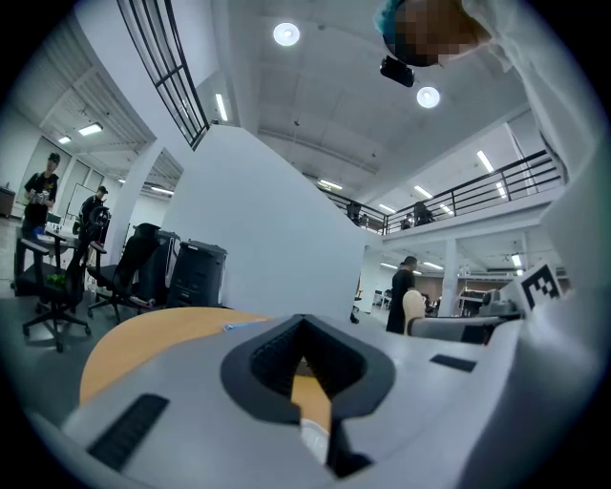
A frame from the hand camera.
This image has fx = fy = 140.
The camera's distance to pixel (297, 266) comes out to 2.27 m.
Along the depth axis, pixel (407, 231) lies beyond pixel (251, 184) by 1.11 m.
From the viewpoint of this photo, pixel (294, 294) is 2.22 m away.
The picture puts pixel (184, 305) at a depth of 1.35 m.
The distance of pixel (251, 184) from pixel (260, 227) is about 0.76 m.
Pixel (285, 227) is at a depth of 2.29 m.
